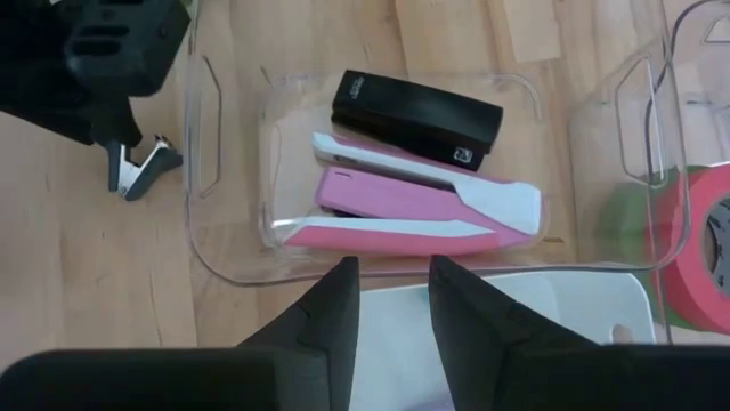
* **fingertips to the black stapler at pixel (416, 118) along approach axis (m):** 0.16
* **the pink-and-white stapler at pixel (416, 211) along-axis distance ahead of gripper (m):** 0.14
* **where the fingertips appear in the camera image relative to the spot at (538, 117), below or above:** below
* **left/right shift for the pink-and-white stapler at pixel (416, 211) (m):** 0.03 right
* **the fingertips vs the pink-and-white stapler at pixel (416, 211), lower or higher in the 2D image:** lower
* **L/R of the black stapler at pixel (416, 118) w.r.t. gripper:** right
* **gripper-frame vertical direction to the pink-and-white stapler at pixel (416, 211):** down
